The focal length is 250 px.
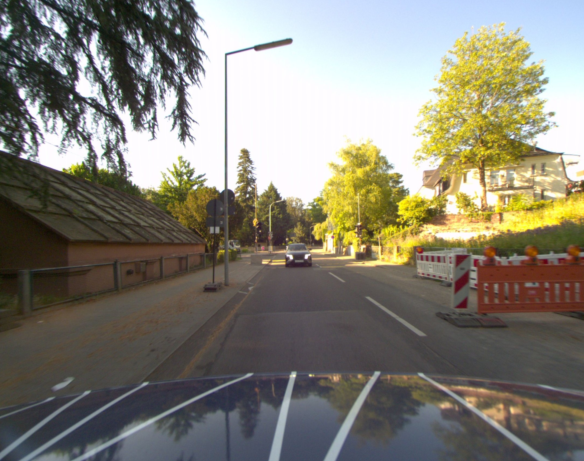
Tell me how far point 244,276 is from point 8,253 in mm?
7887

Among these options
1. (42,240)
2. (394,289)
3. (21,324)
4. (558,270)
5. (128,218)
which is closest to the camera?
(21,324)

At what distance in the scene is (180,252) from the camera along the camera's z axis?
14.7 m

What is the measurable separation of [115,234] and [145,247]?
1.68 metres

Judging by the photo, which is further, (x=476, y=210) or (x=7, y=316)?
(x=476, y=210)

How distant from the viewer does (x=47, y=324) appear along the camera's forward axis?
4.90 meters

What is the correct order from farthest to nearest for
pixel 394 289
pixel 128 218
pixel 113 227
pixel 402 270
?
pixel 402 270, pixel 128 218, pixel 113 227, pixel 394 289

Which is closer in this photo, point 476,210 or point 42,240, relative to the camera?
point 42,240

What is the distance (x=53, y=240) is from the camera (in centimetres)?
678

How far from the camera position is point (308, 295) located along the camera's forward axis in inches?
320

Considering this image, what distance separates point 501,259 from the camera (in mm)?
9134

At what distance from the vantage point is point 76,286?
23.6 feet

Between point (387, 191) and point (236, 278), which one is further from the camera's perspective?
point (387, 191)

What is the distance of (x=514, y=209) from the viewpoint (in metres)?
23.7

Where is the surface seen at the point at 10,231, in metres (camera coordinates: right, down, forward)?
(-7.66, 0.06, 6.82)

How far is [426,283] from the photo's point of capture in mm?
9882

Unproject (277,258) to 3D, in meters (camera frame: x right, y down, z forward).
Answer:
(-1.75, 3.46, 29.51)

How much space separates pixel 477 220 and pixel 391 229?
7.76m

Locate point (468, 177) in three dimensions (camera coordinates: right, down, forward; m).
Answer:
(21.23, -6.24, 29.91)

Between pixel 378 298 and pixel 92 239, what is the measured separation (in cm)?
919

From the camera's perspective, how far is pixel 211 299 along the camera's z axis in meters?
7.16

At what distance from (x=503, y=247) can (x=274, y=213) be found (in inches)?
2277

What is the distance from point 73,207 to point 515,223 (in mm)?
30683
